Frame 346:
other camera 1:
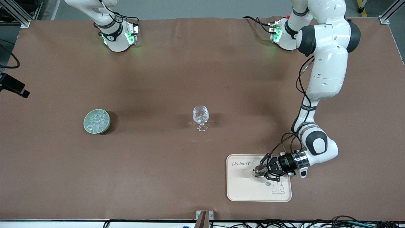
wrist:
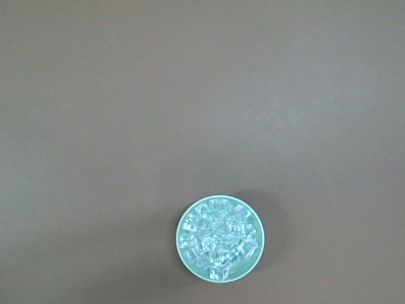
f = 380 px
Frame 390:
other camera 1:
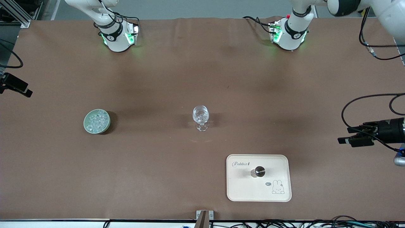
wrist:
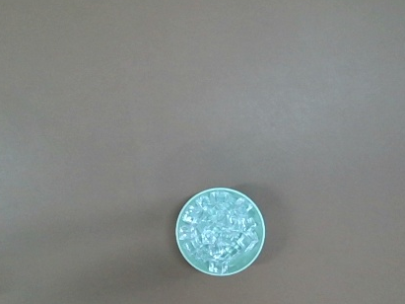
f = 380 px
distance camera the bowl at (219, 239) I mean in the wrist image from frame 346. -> 59.2 cm
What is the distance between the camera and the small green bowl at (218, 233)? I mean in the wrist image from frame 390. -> 58.8 cm
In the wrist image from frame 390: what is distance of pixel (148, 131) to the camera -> 62.7 cm
